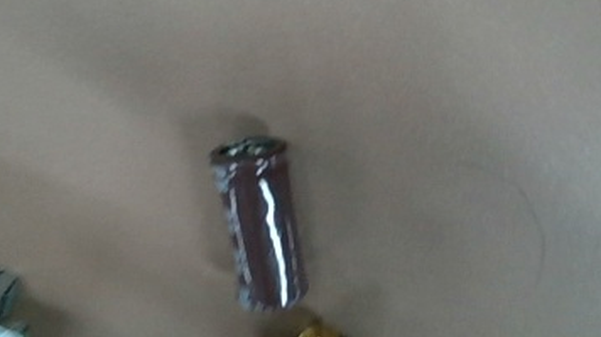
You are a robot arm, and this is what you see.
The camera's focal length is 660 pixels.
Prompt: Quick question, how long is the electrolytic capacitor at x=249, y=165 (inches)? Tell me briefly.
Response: My estimate is 2.6 in.

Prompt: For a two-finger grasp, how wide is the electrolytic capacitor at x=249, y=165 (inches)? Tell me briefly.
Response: Around 1.0 in, I'd say.

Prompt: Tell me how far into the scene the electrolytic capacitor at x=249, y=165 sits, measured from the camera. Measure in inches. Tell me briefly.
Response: Its depth is about 9.3 in.

